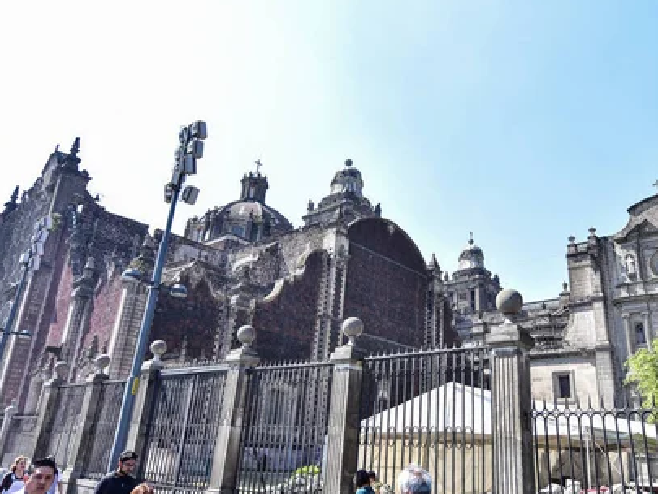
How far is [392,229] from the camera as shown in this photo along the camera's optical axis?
30776 mm

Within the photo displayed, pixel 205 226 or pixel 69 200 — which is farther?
pixel 205 226

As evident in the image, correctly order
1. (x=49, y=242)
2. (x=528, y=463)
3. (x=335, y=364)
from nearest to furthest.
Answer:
(x=528, y=463)
(x=335, y=364)
(x=49, y=242)

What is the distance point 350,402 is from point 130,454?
3.44 metres

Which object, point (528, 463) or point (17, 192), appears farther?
point (17, 192)

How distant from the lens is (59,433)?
1565 centimetres

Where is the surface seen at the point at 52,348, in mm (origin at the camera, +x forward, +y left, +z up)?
(26940, 13453, -5013)

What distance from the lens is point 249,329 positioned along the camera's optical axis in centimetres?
1026

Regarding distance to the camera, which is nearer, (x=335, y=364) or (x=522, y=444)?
(x=522, y=444)

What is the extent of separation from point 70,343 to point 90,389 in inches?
518

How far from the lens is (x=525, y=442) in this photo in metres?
6.21

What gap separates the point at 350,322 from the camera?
341 inches

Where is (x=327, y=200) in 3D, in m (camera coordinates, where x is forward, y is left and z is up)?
(46.77, 0.02, 4.15)

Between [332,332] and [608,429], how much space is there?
16362 mm

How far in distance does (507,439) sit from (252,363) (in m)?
5.51

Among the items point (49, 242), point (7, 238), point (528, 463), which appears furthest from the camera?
point (7, 238)

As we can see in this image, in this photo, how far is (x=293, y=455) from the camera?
30.6 feet

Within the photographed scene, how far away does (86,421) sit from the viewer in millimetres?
13702

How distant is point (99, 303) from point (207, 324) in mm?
6125

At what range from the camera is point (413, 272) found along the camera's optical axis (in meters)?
31.7

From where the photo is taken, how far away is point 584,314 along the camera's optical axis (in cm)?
2971

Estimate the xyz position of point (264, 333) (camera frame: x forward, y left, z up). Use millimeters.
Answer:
(23305, 2806, -3864)

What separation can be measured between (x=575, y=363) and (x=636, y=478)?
2643 centimetres
